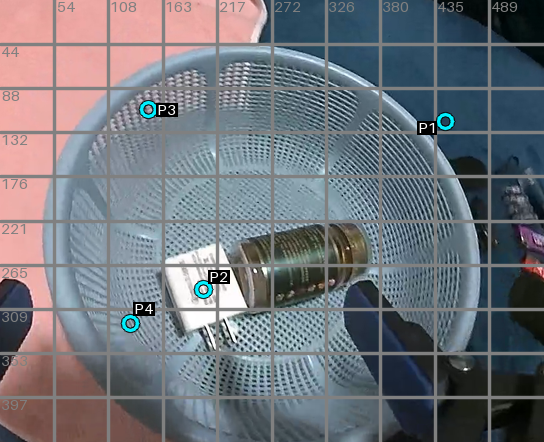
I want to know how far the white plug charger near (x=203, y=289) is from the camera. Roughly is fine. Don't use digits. twenty-one centimetres
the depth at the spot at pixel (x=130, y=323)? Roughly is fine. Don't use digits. twenty centimetres
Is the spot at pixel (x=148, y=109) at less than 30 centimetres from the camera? yes
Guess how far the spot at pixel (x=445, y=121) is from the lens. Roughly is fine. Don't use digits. forty centimetres
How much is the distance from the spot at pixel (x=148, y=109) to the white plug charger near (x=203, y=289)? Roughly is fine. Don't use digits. twelve centimetres
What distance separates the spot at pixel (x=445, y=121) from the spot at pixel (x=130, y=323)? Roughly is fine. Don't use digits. thirty-nine centimetres
